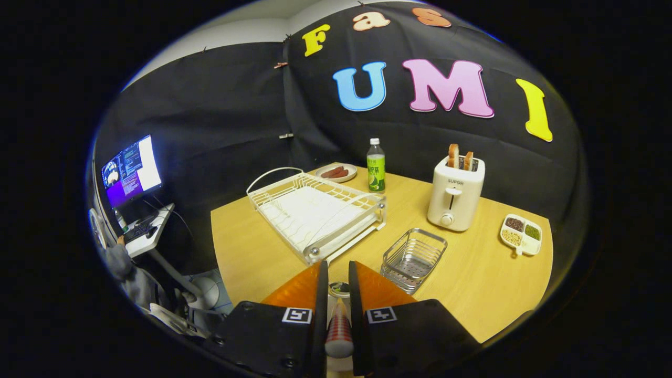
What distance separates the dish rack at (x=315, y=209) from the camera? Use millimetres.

approximately 531 millimetres

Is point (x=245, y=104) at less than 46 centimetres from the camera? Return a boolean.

false

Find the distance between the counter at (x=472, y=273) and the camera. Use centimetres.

approximately 23.4 centimetres

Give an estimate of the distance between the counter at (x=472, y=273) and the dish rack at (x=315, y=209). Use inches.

approximately 18.6 inches

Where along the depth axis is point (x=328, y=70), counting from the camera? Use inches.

approximately 27.9 inches

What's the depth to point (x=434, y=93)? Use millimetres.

approximately 479 millimetres

